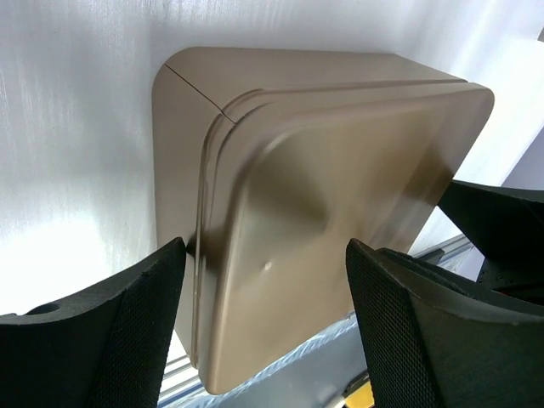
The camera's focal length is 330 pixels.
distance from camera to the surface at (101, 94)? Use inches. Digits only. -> 5.2
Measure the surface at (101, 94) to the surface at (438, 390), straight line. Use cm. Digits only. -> 14.8
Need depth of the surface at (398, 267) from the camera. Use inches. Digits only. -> 4.2
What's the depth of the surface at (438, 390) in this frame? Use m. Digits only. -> 0.072
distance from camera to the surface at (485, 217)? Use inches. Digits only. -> 9.3
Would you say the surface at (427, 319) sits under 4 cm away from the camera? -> No.
